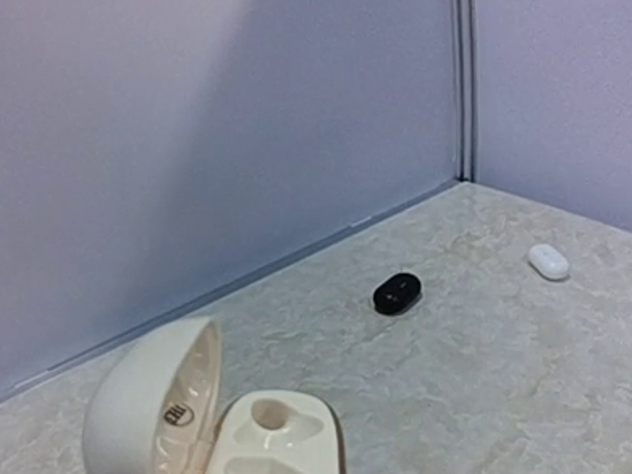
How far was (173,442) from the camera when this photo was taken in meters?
0.080

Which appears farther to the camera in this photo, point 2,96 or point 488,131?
point 488,131

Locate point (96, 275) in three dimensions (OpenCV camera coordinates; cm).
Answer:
(-24.3, 4.1, 57.6)

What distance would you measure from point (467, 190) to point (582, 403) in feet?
1.693

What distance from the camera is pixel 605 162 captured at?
0.798 metres

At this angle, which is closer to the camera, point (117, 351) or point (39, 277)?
point (39, 277)

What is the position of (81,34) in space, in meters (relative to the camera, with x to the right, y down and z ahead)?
(-0.229, -0.207, 0.493)

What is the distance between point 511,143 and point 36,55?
765 millimetres

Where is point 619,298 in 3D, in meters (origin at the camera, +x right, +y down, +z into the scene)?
(0.366, 0.066, 0.591)

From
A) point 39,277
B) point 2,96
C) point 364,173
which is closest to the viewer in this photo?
point 2,96

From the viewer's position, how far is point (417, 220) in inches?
32.15

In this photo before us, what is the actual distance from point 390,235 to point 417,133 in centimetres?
21.4

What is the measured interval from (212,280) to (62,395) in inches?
9.81

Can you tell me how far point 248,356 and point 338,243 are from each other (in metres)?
0.261

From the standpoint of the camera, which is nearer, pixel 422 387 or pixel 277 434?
pixel 277 434

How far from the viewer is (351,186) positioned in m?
0.818

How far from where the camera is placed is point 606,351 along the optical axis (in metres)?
0.507

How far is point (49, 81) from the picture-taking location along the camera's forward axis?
1.589 ft

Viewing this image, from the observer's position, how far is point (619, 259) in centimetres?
67.0

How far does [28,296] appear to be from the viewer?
52.5 centimetres

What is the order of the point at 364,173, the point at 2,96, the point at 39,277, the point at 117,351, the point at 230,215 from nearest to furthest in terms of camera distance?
1. the point at 2,96
2. the point at 39,277
3. the point at 117,351
4. the point at 230,215
5. the point at 364,173

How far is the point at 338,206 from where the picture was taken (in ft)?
2.652

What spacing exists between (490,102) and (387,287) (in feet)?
1.603
